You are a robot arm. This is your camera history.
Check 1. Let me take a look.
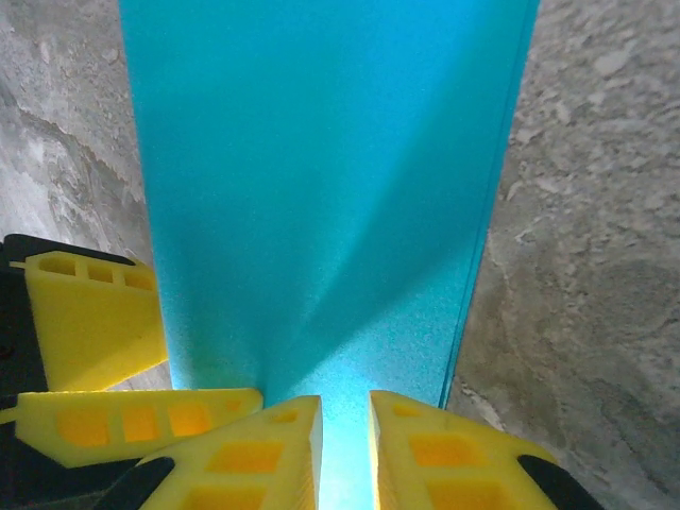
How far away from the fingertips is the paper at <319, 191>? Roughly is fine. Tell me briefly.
Close to 5 centimeters.
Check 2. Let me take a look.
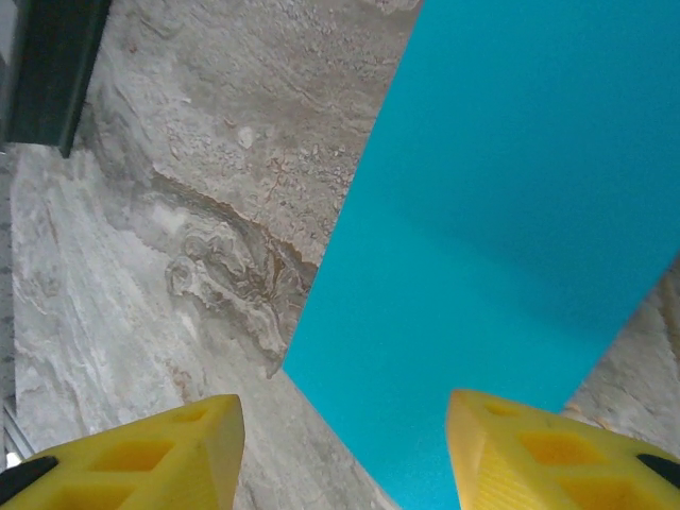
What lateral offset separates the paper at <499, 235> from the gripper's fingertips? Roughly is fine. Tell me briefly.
Approximately 5 centimeters right.
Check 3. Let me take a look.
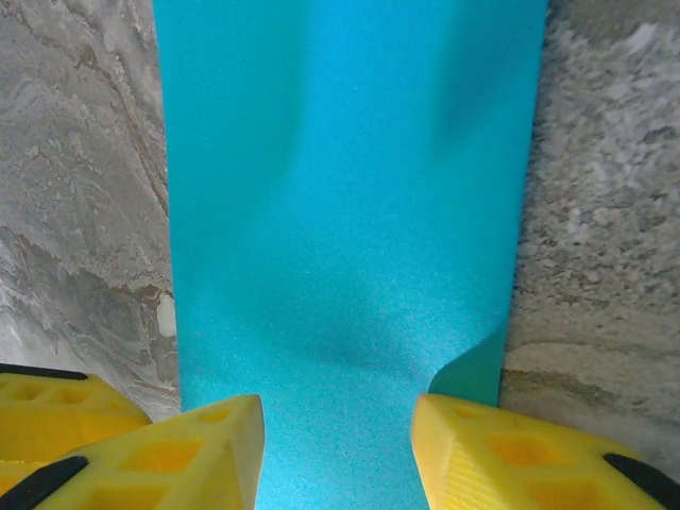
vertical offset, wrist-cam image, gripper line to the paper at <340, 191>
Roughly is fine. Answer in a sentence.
I'd say 5 centimeters up.
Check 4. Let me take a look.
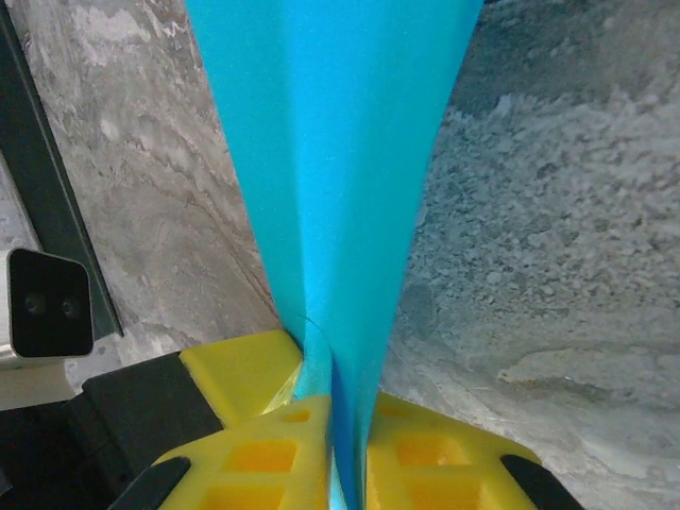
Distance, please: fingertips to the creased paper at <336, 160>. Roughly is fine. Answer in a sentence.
The fingertips are 6 centimeters from the creased paper at <336, 160>.
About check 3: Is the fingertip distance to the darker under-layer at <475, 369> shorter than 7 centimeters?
yes
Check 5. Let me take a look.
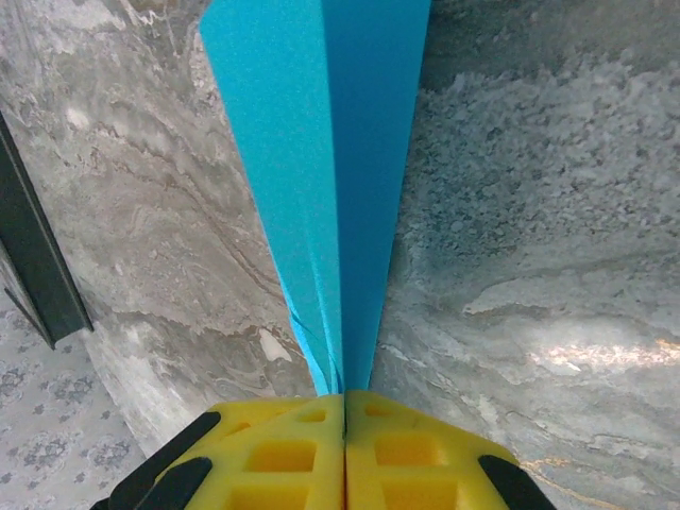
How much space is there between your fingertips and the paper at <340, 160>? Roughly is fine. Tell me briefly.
Around 6 centimeters, I'd say.
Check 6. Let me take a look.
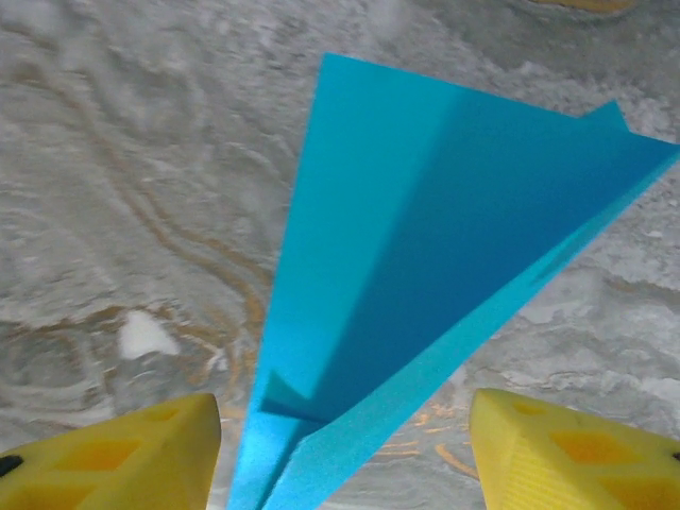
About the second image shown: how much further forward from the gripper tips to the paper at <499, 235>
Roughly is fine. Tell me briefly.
4 centimeters more.
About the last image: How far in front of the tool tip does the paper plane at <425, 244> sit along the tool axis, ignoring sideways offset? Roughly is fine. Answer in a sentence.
The paper plane at <425, 244> is 4 centimeters ahead.
